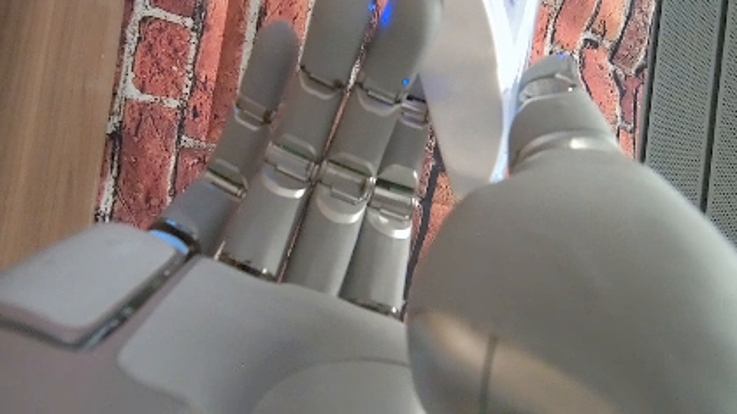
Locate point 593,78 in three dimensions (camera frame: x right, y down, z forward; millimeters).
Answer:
(382, -205, 698)

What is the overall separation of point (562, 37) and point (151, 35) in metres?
0.64

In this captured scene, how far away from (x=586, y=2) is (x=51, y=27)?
75.3 centimetres

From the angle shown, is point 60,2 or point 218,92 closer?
point 60,2

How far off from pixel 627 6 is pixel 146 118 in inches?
31.26

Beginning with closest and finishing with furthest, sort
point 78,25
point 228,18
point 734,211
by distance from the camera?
point 78,25, point 228,18, point 734,211

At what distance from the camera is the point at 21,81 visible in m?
0.24

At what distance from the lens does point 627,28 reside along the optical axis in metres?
0.72

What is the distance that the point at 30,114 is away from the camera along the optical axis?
0.25 m

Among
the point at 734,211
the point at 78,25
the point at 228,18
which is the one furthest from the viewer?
the point at 734,211

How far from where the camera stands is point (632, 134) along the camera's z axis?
723mm

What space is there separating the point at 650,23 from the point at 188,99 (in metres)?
0.80

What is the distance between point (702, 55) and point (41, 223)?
1.67 meters

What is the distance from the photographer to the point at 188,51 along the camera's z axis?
1.496 feet

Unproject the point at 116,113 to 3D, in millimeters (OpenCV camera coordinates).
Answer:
(-294, -101, 428)

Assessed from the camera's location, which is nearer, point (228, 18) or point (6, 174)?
point (6, 174)

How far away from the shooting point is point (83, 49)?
0.33 meters

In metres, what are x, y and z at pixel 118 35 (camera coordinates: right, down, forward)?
(-0.283, -0.179, 0.413)

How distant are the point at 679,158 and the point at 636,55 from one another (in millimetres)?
771

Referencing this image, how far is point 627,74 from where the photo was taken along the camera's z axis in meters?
0.73

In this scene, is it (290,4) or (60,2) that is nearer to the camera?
(60,2)

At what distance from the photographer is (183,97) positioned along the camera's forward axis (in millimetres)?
458

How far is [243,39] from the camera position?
479 mm
